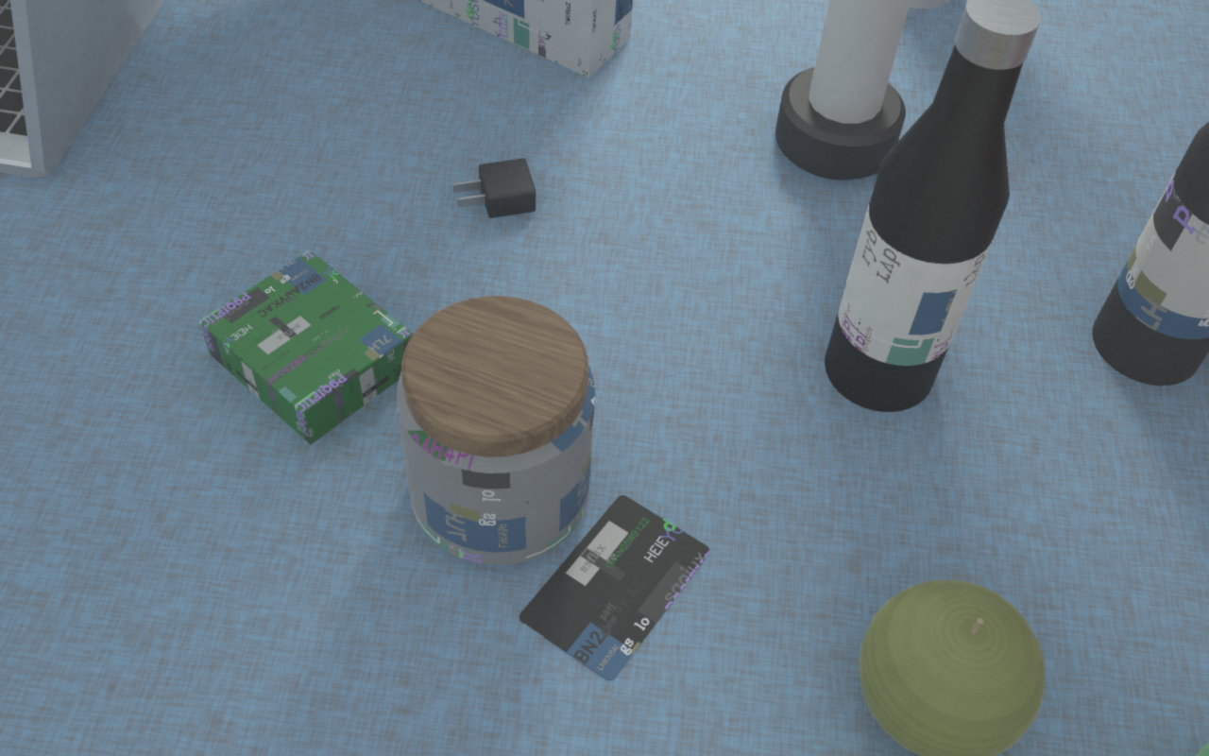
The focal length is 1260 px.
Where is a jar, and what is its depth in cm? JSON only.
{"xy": [497, 428], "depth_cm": 52.4}
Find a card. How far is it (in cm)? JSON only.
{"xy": [614, 587], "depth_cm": 59.7}
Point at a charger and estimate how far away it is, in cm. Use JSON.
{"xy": [501, 189], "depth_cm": 73.5}
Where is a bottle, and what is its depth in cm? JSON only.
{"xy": [931, 218], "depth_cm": 56.1}
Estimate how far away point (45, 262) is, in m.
0.709
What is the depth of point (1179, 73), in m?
0.860
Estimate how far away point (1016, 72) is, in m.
0.517
